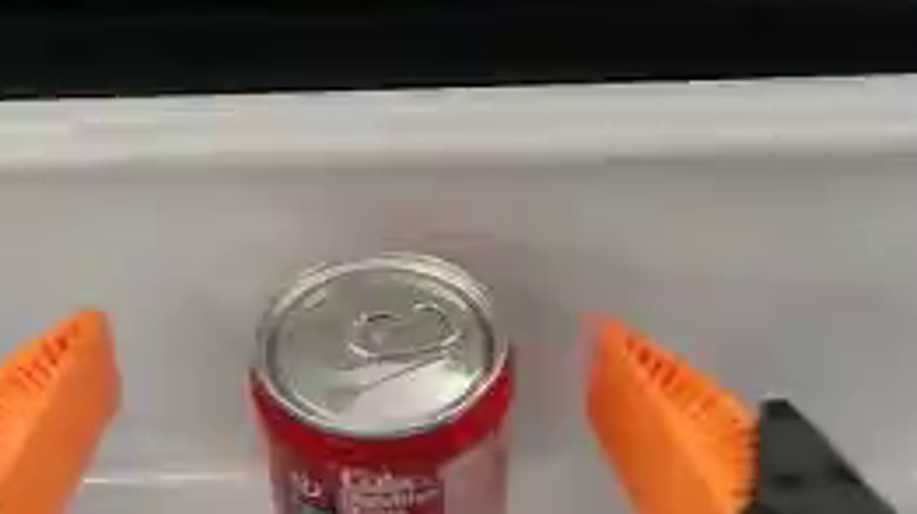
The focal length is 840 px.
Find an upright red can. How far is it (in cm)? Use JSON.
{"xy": [393, 477], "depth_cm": 16.3}
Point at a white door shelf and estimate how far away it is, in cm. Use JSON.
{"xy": [817, 253], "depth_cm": 20.0}
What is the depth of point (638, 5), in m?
0.17
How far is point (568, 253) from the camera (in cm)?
20.3
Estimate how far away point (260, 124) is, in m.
0.18
